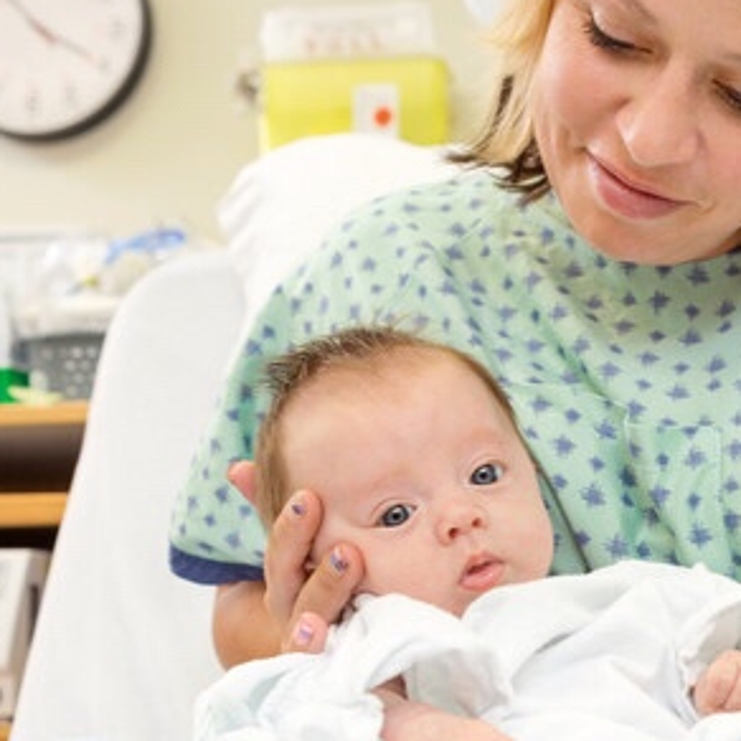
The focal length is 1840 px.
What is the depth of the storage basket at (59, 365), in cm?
271.5
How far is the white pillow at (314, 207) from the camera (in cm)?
203.1
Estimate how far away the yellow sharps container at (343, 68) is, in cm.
286.3
